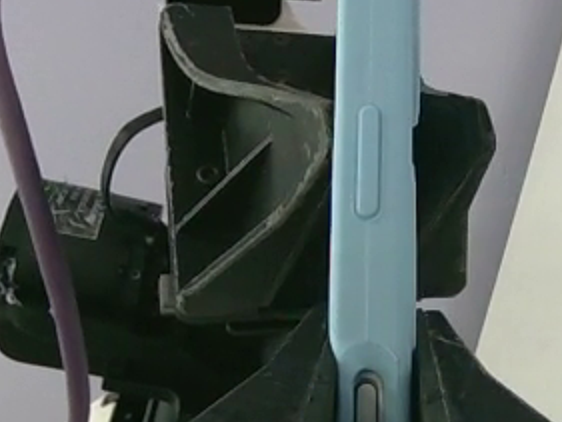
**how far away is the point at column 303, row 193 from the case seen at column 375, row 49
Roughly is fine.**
2 in

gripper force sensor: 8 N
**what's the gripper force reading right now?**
8 N

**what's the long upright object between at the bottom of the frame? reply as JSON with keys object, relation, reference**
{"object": "long upright object", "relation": "between", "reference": "two dark gripper fingers"}

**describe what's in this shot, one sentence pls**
A light blue, phone-case-like object stands upright between dark gripper fingers, with black mechanical hardware and a purple cable behind it against a pale lavender background.

